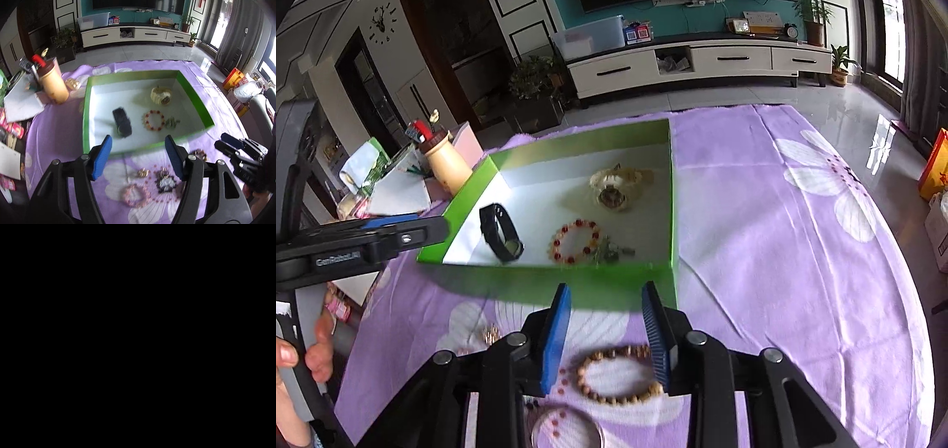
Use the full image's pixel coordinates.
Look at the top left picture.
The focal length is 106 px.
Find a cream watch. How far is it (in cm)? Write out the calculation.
Position in the image: (162, 95)
Endpoints: (150, 93), (170, 98)
Size in pixels = √((170 − 150)² + (98 − 93)²) = 21 px
Physical size ≈ 5.9 cm
Distance from the camera = focal length × physical size ÷ size in pixels = 106 × 5.9 ÷ 21 = 29.8 cm
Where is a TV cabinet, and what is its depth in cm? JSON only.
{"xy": [136, 35], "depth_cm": 144.4}
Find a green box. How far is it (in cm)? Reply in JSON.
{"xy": [195, 96], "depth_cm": 25.7}
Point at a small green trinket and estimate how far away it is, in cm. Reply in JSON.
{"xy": [171, 122], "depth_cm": 26.8}
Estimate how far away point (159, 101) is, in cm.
29.1
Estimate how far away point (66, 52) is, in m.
1.124
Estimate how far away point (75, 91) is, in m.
0.322
